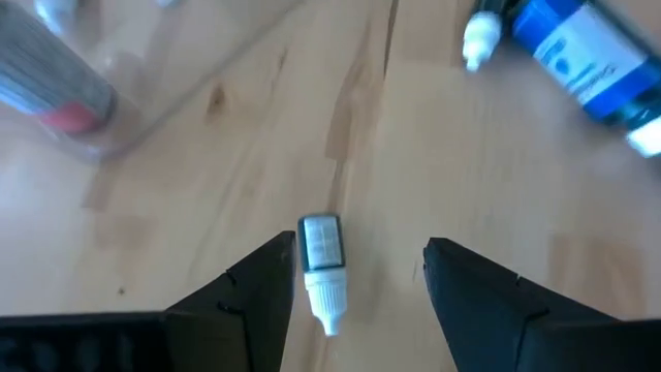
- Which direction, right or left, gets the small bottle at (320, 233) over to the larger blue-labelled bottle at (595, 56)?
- right
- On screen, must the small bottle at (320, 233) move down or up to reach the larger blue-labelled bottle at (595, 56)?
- up
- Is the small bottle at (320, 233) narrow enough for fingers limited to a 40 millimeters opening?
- yes
